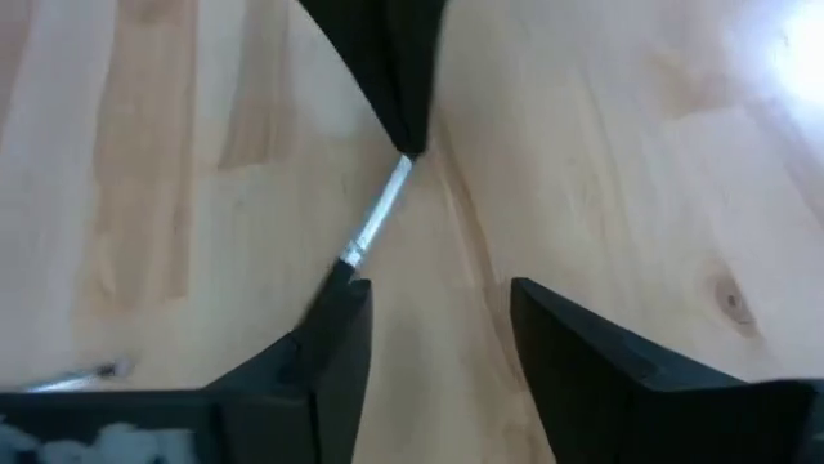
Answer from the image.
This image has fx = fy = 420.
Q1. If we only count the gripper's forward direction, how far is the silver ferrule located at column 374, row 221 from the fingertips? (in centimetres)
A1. approx. 4.4 centimetres

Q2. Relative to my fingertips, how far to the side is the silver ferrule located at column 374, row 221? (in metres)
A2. left 0.023 metres

